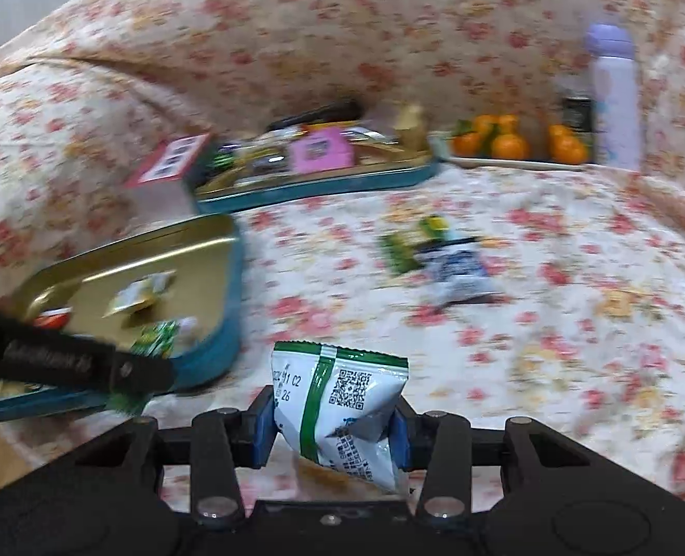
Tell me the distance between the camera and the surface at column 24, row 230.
13.6 in
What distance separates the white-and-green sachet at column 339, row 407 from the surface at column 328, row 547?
2.6 in
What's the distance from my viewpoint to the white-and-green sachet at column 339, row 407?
4.4 in
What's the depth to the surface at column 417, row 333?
10.3 in
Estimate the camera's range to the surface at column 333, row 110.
20.7 in
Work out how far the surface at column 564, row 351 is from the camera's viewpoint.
8.7 in
